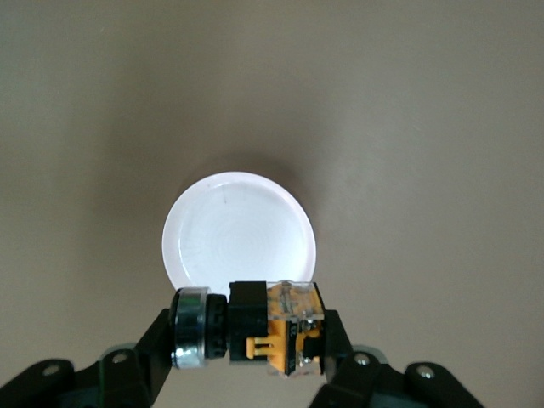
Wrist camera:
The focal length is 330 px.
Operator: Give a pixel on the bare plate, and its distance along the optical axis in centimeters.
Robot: column 239, row 239, 40 cm
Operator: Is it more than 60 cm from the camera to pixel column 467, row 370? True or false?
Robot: false
